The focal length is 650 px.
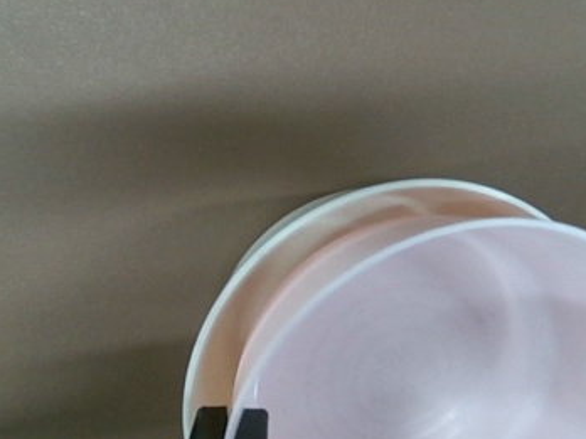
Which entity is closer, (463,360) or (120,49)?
(120,49)

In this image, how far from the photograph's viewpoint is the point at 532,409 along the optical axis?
0.651ft

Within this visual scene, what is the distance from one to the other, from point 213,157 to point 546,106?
10.6 cm

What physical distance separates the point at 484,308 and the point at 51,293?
0.428 ft

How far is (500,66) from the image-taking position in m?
0.202

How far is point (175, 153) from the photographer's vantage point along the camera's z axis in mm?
190

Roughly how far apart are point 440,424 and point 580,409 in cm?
4.2

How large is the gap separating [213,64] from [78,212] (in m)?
0.058

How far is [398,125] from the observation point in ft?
0.658

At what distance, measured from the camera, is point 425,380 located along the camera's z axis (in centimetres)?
20.6

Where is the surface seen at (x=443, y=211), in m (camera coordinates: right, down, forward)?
(0.045, -0.003, 0.199)

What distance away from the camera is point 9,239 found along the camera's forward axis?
0.614 feet

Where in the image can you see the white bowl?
(283, 280)

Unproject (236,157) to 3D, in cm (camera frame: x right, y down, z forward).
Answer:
(-1.7, -1.9, 19.4)

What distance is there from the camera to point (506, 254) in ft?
0.610

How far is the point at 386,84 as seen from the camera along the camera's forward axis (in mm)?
197

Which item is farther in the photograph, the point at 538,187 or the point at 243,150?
the point at 538,187
